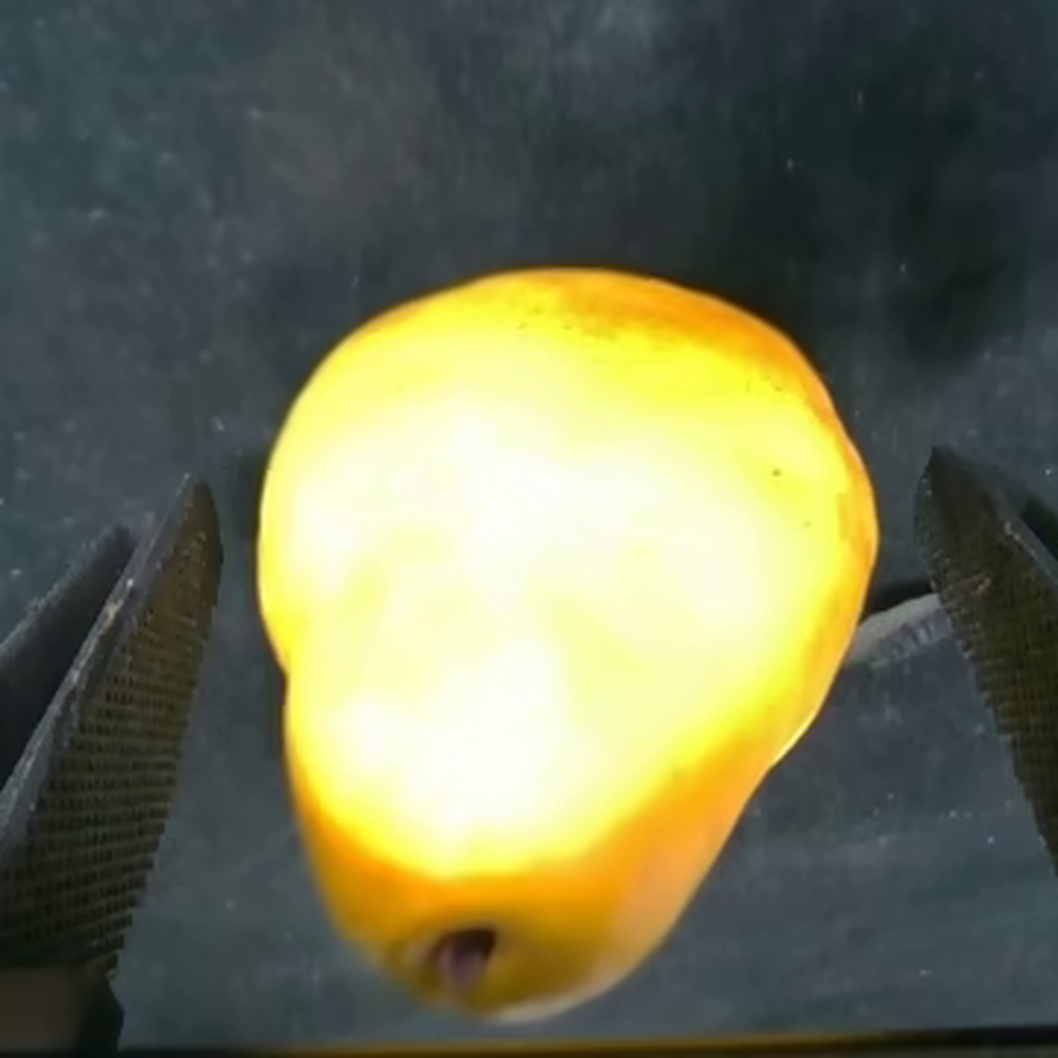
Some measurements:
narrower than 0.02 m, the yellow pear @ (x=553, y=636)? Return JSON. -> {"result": false}
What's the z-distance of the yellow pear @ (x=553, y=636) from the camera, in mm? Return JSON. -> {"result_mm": 73}
